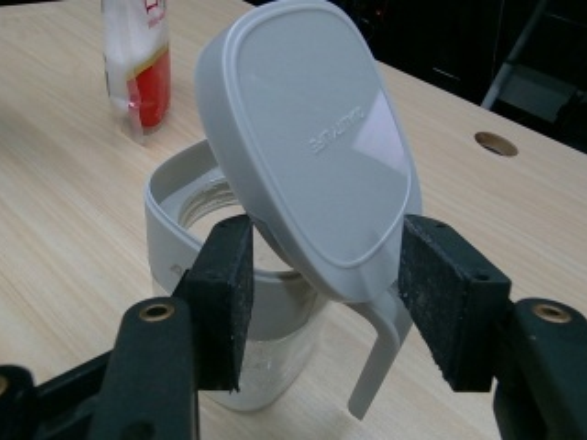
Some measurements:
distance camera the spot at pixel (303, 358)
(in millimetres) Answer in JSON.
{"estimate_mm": 199}
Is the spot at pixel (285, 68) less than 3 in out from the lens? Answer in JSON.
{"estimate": false}
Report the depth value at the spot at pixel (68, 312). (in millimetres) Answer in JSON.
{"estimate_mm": 209}
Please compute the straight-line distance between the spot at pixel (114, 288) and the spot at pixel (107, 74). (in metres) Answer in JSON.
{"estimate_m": 0.164}
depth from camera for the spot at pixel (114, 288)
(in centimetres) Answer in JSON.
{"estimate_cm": 22.5}
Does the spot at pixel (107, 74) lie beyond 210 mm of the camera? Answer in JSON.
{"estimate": true}
